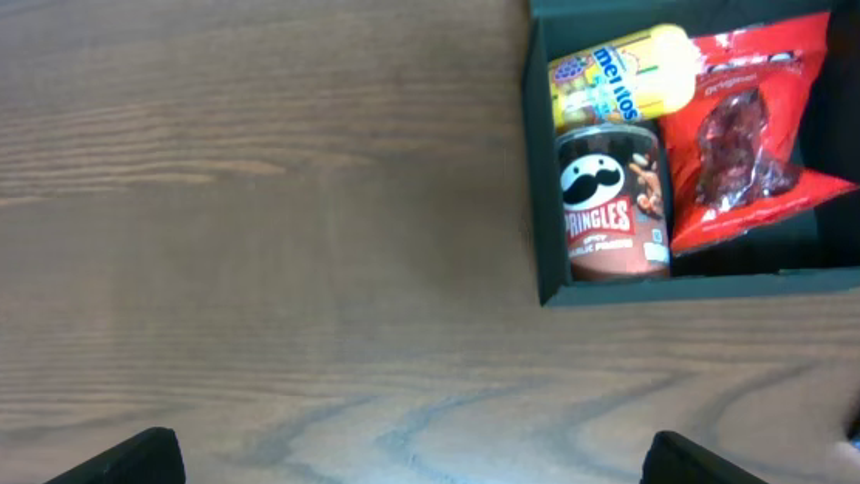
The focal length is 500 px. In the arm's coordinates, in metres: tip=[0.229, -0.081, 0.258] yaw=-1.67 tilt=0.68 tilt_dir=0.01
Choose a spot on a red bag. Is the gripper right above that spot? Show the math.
Red bag: at (741, 190)
Going straight down, the gripper lands at: (439, 408)
Gap right in the image ≈ 0.195 m
Gap up in the image ≈ 0.137 m
Image right, in the arm's axes = (cos(yaw), sin(yaw)) = (cos(-1.67), sin(-1.67)) = (-0.099, -0.995)
Image up, in the arm's axes = (-sin(yaw), cos(yaw)) = (0.995, -0.099)
Move = gap right × image right + gap up × image up = 0.195 × (-0.099, -0.995) + 0.137 × (0.995, -0.099) = (0.117, -0.208) m
New position = tip + move = (0.229, -0.081) + (0.117, -0.208) = (0.346, -0.289) m
Length of the move = √(0.117² + (-0.208)²) = 0.239 m
Lined up (within 0.02 m)? 0.239 ≥ 0.02, so no
